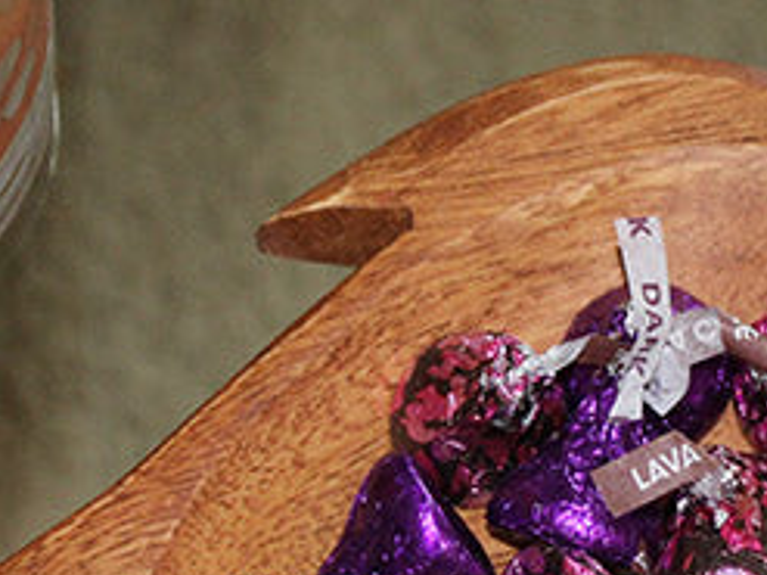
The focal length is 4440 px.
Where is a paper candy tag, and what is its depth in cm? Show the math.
Pixel: (647, 324)
Edges: (644, 219), (647, 408)
Span in the image = sqrt((647 - 644)^2 + (408 - 219)^2) = 189 px
Actual span ≈ 2.4 cm
Distance from the camera = focal length * actual span / span in the image = 4440 * 2.4 / 189 = 56.4 cm
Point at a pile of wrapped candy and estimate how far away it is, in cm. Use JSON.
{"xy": [591, 523], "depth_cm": 57.0}
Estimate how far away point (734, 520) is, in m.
0.56
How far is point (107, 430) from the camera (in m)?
0.62
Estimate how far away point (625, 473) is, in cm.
56.7
